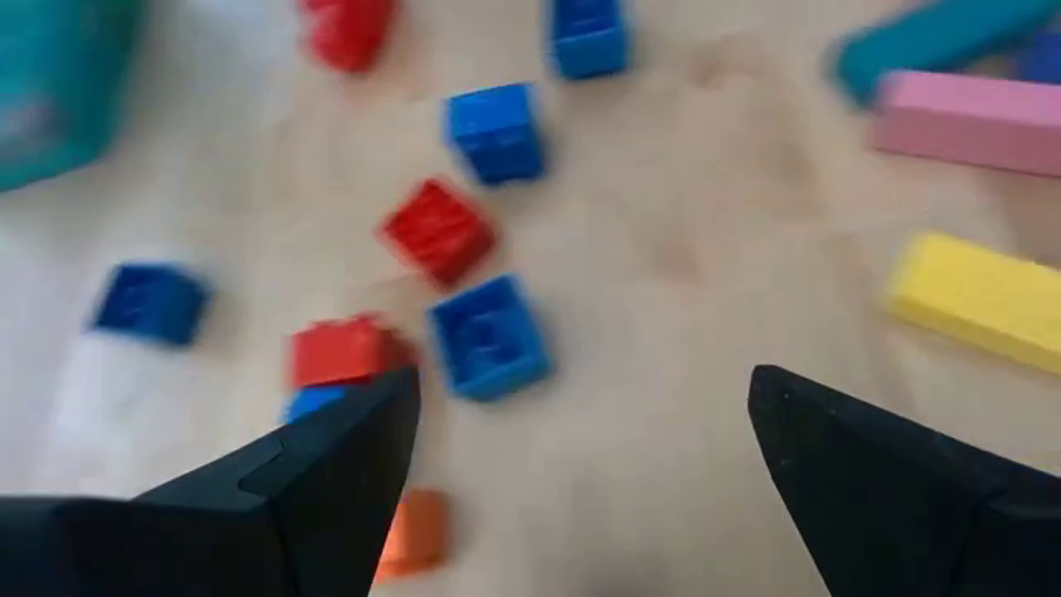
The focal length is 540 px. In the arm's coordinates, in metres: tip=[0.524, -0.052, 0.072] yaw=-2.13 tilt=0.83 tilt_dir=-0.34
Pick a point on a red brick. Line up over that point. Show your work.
Red brick: pixel (345, 350)
Going straight down, the gripper lands at: (618, 458)
Gap right in the image ≈ -0.083 m
Gap up in the image ≈ 0.032 m
Image right, in the arm's axes = (cos(yaw), sin(yaw)) = (cos(-2.13), sin(-2.13)) = (-0.531, -0.848)
Image up, in the arm's axes = (-sin(yaw), cos(yaw)) = (0.848, -0.531)
Move = gap right · image right + gap up · image up = -0.083 · (-0.531, -0.848) + 0.032 · (0.848, -0.531) = (0.071, 0.053) m
Goal = tip + move = (0.524, -0.052) + (0.071, 0.053) = (0.595, 0.001) m
Length of the move = √(0.071² + 0.053²) = 0.089 m
Lined up before moving (within 0.02 m)? 0.089 ≥ 0.02, so no
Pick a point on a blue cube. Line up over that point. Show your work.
Blue cube: pixel (489, 337)
Going straight down, the gripper lands at: (618, 458)
Gap right in the image ≈ -0.039 m
Gap up in the image ≈ 0.037 m
Image right, in the arm's axes = (cos(yaw), sin(yaw)) = (cos(-2.13), sin(-2.13)) = (-0.531, -0.848)
Image up, in the arm's axes = (-sin(yaw), cos(yaw)) = (0.848, -0.531)
Move = gap right · image right + gap up · image up = -0.039 · (-0.531, -0.848) + 0.037 · (0.848, -0.531) = (0.052, 0.013) m
Goal = tip + move = (0.524, -0.052) + (0.052, 0.013) = (0.576, -0.039) m
Length of the move = √(0.052² + 0.013²) = 0.054 m
Lined up before moving (within 0.02 m)? 0.054 ≥ 0.02, so no
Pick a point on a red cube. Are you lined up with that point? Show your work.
Red cube: pixel (435, 231)
Going straight down, the gripper lands at: (618, 458)
Gap right in the image ≈ -0.060 m
Gap up in the image ≈ 0.081 m
Image right, in the arm's axes = (cos(yaw), sin(yaw)) = (cos(-2.13), sin(-2.13)) = (-0.531, -0.848)
Image up, in the arm's axes = (-sin(yaw), cos(yaw)) = (0.848, -0.531)
Move = gap right · image right + gap up · image up = -0.060 · (-0.531, -0.848) + 0.081 · (0.848, -0.531) = (0.101, 0.008) m
Goal = tip + move = (0.524, -0.052) + (0.101, 0.008) = (0.625, -0.044) m
Length of the move = √(0.101² + 0.008²) = 0.101 m
Lined up (within 0.02 m)? 0.101 ≥ 0.02, so no
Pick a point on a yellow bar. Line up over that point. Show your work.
Yellow bar: pixel (980, 299)
Going straight down, the gripper lands at: (618, 458)
Gap right in the image ≈ 0.106 m
Gap up in the image ≈ 0.036 m
Image right, in the arm's axes = (cos(yaw), sin(yaw)) = (cos(-2.13), sin(-2.13)) = (-0.531, -0.848)
Image up, in the arm's axes = (-sin(yaw), cos(yaw)) = (0.848, -0.531)
Move = gap right · image right + gap up · image up = 0.106 · (-0.531, -0.848) + 0.036 · (0.848, -0.531) = (-0.026, -0.109) m
Goal = tip + move = (0.524, -0.052) + (-0.026, -0.109) = (0.498, -0.161) m
Length of the move = √((-0.026)² + (-0.109)²) = 0.112 m
Lined up before moving (within 0.02 m)? 0.112 ≥ 0.02, so no
